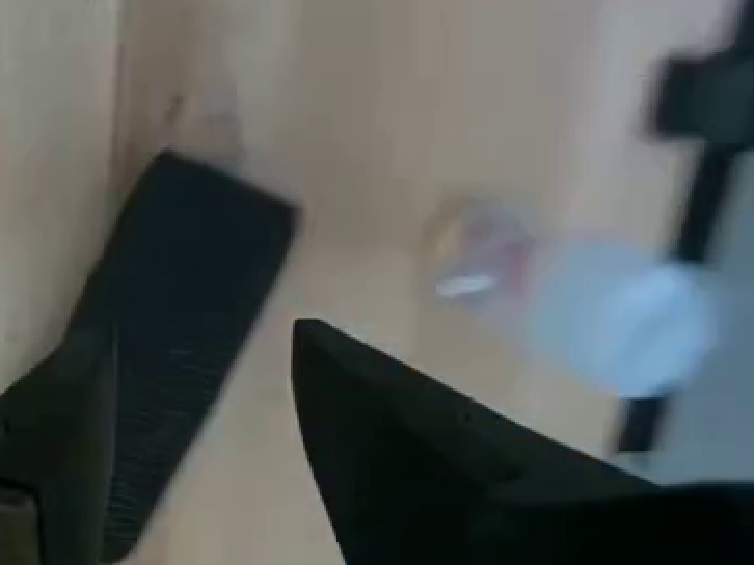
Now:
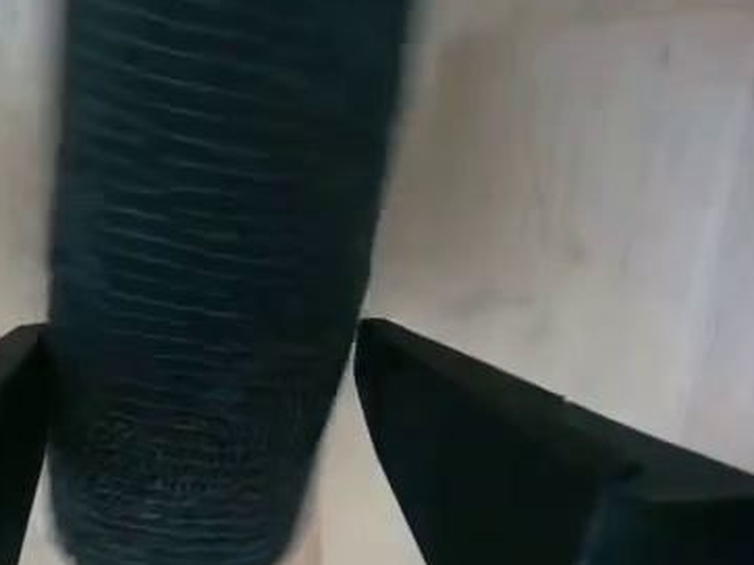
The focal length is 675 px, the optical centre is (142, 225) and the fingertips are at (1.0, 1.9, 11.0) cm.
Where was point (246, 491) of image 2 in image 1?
[145, 488]
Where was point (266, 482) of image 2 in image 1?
[152, 485]
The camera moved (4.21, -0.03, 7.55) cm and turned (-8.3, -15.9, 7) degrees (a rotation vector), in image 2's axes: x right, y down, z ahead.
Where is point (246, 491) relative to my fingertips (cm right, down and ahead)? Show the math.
Match in image 1: (145, 488)
Lens distortion: small
Without the rotation = (145, 488) rotated by (8.3, 15.9, -7) degrees = (360, 376)
Parallax in y = 376 - 491 = -115 px
Pixels from centre = 376 - 225 = 151 px
Depth = (focal length · move down - pixels from centre · move ahead) / parallax = (675 · (-0.03) - 151 · 7.55) / (-115) = (-20.25 - 1140.05) / (-115) = -1160.3 / (-115) = 10.1 cm
Right of the camera = (x - centre x) · depth / focal length = (246 - 142) · 10.1 / 675 = 1.6 cm
Down from the camera = (y - centre y) · depth / focal length = (491 - 225) · 10.1 / 675 = 4.0 cm
From the fingertips = (right, down, depth) - fingertips = (1.6, 4.0, 10.1) - (1.0, 1.9, 11.0) = (0.6, 2.1, -0.9) cm
Is that point where the fingertips would close? maybe
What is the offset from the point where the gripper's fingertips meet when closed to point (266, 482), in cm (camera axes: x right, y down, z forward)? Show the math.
Match in image 1: (152, 485)
Lens distortion: small
Without the rotation = (152, 485) rotated by (8.3, 15.9, -7) degrees = (367, 373)
Parallax in y = 373 - 482 = -109 px
Pixels from centre = 373 - 225 = 148 px
Depth = (focal length · move down - pixels from centre · move ahead) / parallax = (675 · (-0.03) - 148 · 7.55) / (-109) = (-20.25 - 1117.4) / (-109) = -1137.65 / (-109) = 10.4 cm
Right of the camera = (x - centre x) · depth / focal length = (266 - 142) · 10.4 / 675 = 1.9 cm
Down from the camera = (y - centre y) · depth / focal length = (482 - 225) · 10.4 / 675 = 4.0 cm
From the fingertips = (right, down, depth) - fingertips = (1.9, 4.0, 10.4) - (1.0, 1.9, 11.0) = (0.9, 2.1, -0.6) cm
Is that point where the fingertips would close? no
